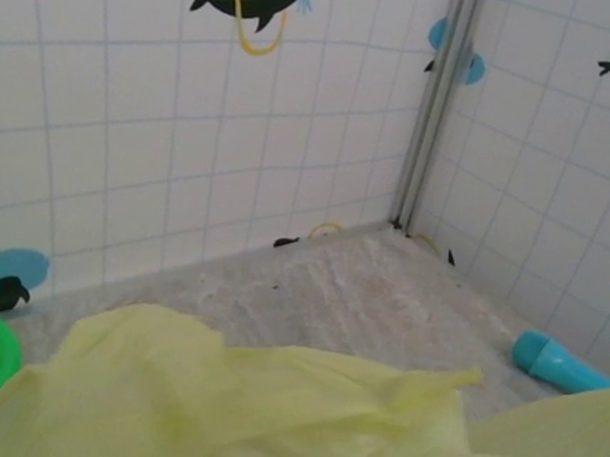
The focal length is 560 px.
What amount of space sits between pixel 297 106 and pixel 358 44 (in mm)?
120

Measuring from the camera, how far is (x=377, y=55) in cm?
78.8

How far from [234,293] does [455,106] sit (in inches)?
18.39

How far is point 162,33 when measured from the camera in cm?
58.4

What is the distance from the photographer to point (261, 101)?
70.3 centimetres

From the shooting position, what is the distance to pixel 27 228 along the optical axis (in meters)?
0.591

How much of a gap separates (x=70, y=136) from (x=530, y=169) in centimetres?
61.3

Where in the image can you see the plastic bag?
[268,439]

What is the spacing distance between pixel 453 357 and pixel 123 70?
1.608 ft

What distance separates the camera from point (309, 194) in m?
0.840

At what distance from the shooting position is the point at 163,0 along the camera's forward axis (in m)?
0.568

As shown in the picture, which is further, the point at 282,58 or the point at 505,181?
the point at 505,181

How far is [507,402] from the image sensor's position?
604 mm

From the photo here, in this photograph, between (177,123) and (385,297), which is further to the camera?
(385,297)

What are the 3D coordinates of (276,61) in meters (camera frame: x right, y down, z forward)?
(-0.035, -0.206, 0.690)

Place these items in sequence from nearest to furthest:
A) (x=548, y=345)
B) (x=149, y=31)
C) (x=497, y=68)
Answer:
(x=149, y=31), (x=548, y=345), (x=497, y=68)

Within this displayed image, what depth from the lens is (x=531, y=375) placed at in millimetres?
648

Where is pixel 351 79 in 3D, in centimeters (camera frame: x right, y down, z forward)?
(6.5, -20.7, 78.2)
